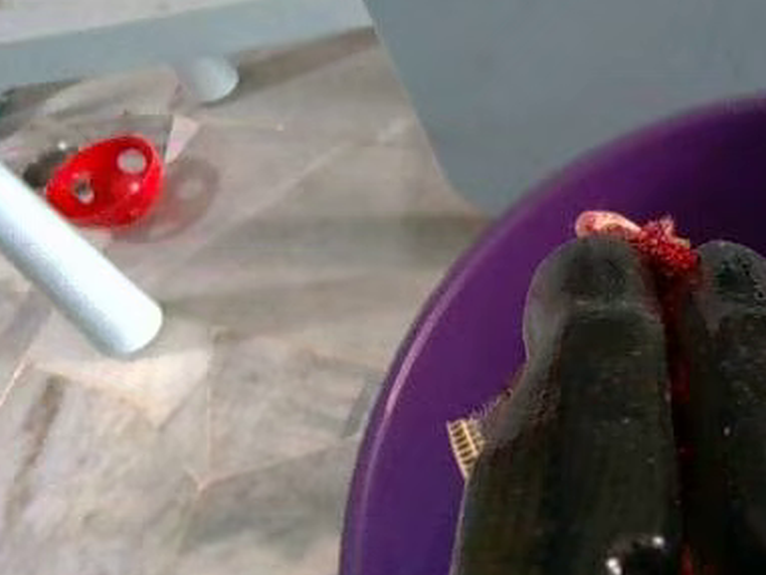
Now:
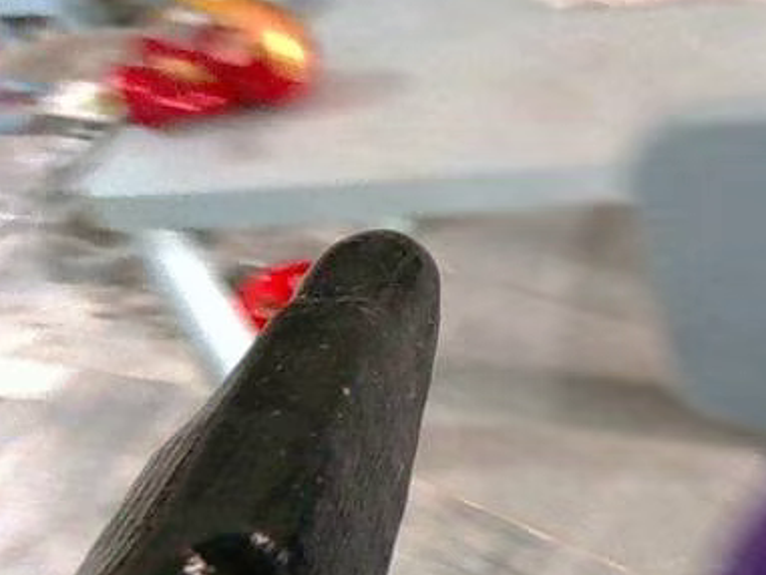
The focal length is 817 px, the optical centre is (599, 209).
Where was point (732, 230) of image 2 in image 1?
[461, 8]
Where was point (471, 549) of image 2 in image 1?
[331, 397]
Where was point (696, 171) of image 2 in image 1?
out of view
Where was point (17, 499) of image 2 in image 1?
out of view
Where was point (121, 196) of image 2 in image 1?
out of view
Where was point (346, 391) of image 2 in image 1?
on the gripper
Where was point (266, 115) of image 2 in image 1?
out of view
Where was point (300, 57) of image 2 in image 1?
out of view
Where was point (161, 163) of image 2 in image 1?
out of view
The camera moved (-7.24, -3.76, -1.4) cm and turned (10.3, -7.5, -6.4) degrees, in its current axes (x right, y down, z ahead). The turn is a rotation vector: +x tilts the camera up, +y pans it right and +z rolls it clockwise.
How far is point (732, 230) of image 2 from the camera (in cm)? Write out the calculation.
In image 1: (461, 8)
Lens distortion: small
Without the rotation = (461, 8) rotated by (-10.3, 7.5, 6.4) degrees = (586, 152)
Disparity in x = 586 - 732 = -146 px
Pixels from centre = 586 - 599 = -13 px
Depth = (focal length × move right - pixels from centre × move ahead) / disparity = (817 × (-7.24) - (-13) × (-1.4)) / (-146) = (-5915.08 - 18.2) / (-146) = -5933.28 / (-146) = 40.6 cm
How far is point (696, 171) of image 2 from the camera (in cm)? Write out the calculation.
In image 1: out of view, so can't triangulate
Depth by eye ≈ 39.2 cm
